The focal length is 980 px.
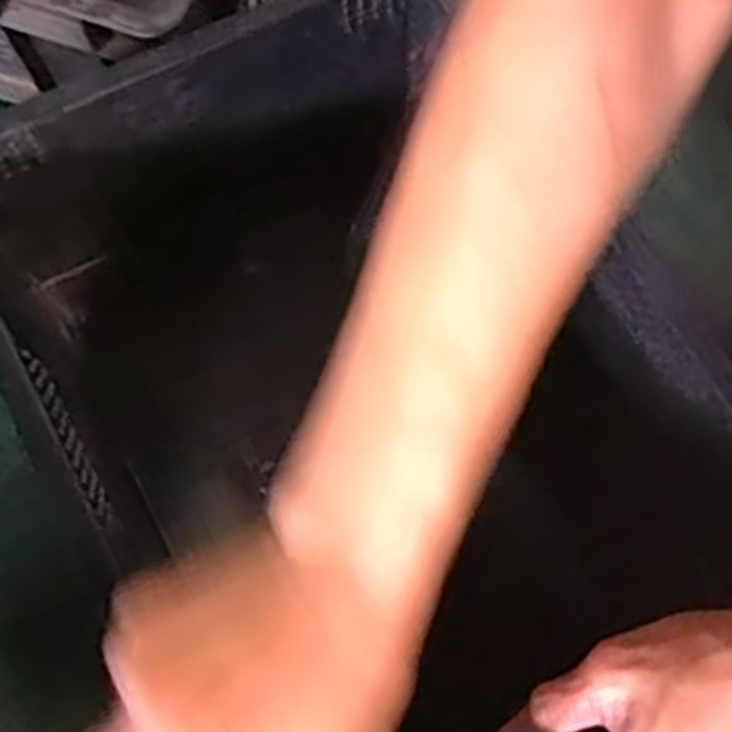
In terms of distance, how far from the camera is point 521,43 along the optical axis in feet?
0.839

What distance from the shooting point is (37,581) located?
0.478 m

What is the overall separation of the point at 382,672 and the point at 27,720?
23.7 centimetres

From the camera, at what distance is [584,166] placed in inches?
10.62

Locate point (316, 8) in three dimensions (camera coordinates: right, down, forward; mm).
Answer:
(-21, -159, 436)

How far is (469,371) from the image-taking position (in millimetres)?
287

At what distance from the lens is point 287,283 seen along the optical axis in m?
0.518

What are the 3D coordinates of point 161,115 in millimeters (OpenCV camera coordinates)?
(-90, -112, 449)

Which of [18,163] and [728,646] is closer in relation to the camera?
[728,646]

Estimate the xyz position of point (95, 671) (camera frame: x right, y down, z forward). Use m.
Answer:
(-0.122, 0.140, 0.465)

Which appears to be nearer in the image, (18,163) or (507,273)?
(507,273)

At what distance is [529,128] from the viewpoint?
265 mm

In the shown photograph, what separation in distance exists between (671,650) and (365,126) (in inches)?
12.79

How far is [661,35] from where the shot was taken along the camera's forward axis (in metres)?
0.262

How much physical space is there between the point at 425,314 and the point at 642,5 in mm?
104

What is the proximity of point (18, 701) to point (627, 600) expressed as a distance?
0.911ft

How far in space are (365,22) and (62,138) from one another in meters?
0.146

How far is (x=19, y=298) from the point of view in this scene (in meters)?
0.508

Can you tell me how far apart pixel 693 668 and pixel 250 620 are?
0.462 ft

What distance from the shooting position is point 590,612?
0.433 metres
